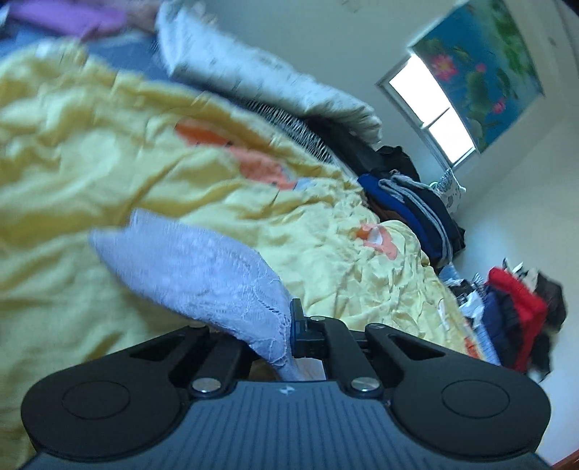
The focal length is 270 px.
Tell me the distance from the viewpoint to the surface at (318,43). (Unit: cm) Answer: 139.1 centimetres
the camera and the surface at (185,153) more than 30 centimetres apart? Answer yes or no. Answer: No
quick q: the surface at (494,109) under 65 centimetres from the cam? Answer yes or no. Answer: No
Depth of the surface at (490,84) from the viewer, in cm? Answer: 146.8 centimetres
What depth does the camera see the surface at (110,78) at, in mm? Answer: 216 millimetres
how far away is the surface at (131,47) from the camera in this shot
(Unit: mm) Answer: 373 millimetres
